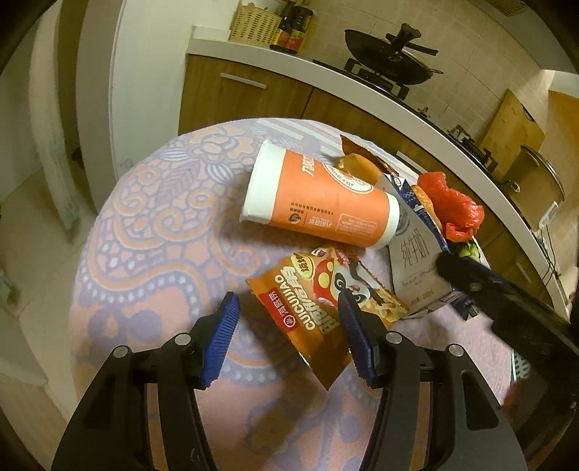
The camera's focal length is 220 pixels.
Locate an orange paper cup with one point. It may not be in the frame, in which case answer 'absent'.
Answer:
(318,203)
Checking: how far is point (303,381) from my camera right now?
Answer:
I'd say 4.4 inches.
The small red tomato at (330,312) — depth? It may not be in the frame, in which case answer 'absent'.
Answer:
absent
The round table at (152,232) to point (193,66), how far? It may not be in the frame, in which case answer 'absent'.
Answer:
23.8 inches or so.
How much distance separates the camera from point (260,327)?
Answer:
Around 4.9 inches.
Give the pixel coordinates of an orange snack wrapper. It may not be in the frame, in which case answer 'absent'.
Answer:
(318,300)
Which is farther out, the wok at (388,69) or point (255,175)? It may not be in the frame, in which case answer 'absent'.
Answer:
The wok at (388,69) sits farther back.
